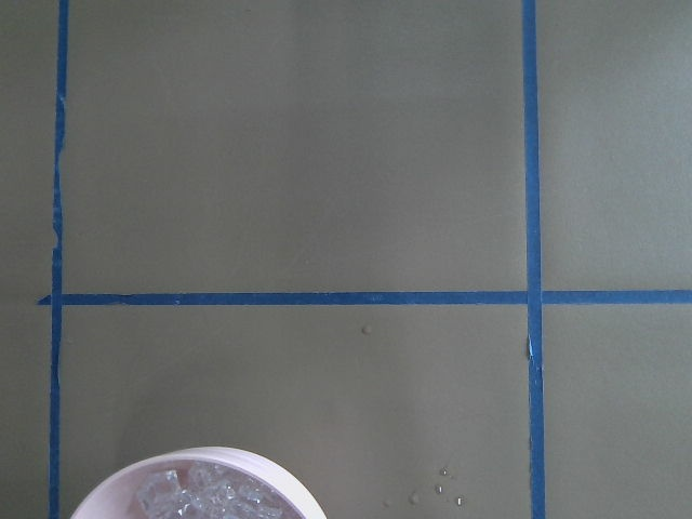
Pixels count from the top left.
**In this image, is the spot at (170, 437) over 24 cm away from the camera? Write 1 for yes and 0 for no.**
1

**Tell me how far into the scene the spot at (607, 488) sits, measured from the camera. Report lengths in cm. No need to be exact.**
Approx. 37 cm

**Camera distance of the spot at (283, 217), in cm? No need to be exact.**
Approx. 41 cm

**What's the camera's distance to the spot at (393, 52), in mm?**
Approx. 405 mm

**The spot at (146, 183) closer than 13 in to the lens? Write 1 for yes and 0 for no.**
0

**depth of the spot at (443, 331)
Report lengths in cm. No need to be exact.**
Approx. 39 cm

